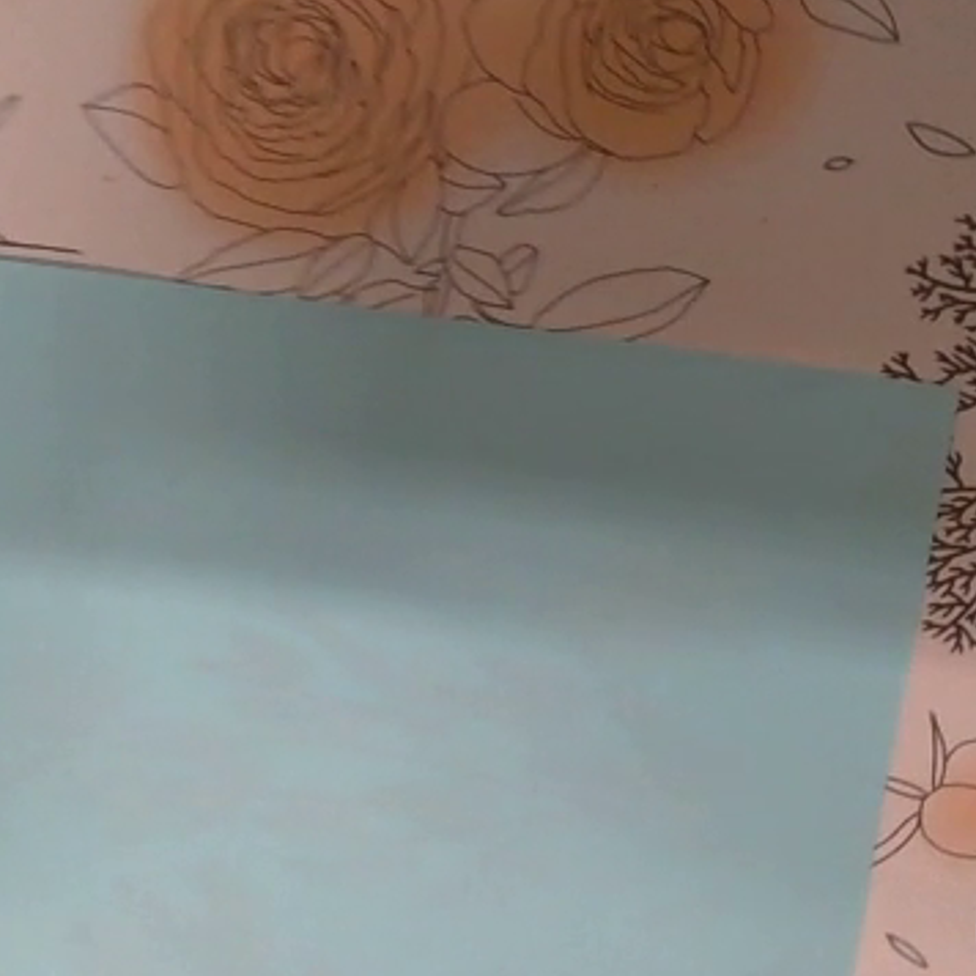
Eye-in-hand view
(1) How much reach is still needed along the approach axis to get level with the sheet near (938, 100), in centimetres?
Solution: 5.7 cm
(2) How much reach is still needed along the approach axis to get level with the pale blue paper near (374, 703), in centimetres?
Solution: 4.2 cm
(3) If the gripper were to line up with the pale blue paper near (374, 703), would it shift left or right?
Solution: Left
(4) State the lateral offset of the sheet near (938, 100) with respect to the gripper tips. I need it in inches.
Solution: Right 2.1 in
